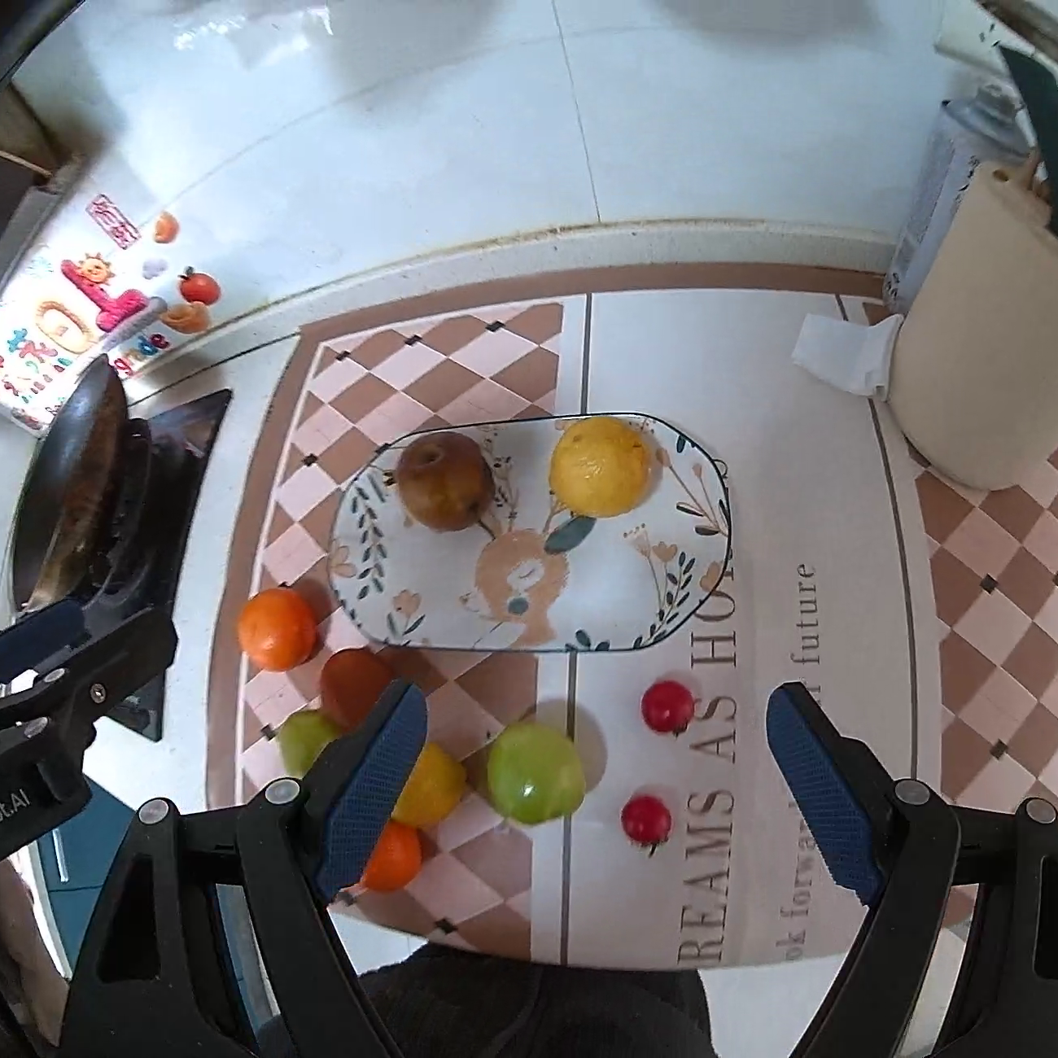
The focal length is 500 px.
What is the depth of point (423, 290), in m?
0.433
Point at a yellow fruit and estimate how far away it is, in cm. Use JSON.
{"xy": [601, 466], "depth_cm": 28.2}
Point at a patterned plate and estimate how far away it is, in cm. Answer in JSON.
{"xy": [599, 603], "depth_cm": 31.4}
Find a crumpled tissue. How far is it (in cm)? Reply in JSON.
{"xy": [843, 355], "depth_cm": 34.2}
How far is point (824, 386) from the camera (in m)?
0.348
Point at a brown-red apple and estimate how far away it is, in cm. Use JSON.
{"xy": [446, 481], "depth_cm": 30.0}
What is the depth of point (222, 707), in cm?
34.1
